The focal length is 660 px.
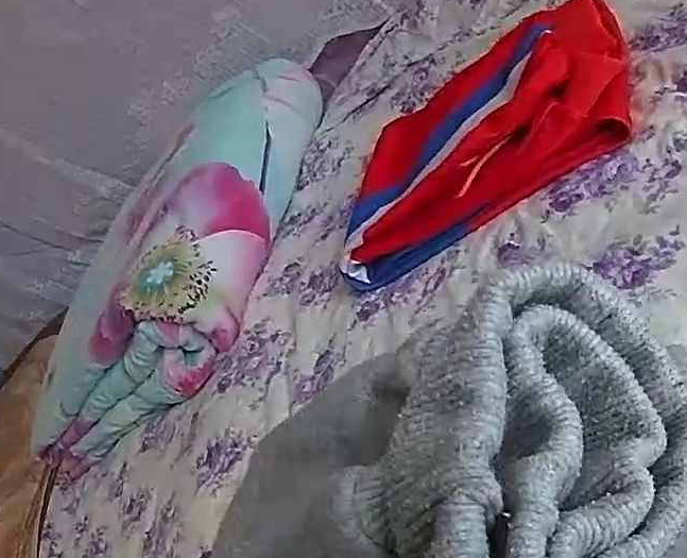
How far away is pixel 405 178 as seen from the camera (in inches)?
19.61

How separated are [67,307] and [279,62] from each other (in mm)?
625

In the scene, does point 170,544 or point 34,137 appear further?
point 34,137

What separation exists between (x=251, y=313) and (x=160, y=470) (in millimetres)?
164

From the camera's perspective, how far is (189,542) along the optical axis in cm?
43.7

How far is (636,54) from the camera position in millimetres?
424

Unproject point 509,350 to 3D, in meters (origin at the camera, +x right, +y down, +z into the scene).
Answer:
(0.032, 0.014, 0.126)

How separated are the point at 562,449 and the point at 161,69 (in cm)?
87.3

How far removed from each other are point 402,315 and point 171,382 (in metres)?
0.27

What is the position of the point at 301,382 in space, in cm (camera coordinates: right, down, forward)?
(-3.1, 7.3, 47.1)

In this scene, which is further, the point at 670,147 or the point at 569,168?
the point at 569,168

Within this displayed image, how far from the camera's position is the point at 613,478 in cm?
11.0

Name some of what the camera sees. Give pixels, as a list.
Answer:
- grey pants (545, 506)

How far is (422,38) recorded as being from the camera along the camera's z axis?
696 millimetres

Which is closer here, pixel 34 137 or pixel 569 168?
pixel 569 168

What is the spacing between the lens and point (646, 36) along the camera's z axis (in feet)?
1.43

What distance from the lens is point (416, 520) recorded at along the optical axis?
0.364 feet

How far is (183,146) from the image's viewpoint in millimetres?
789
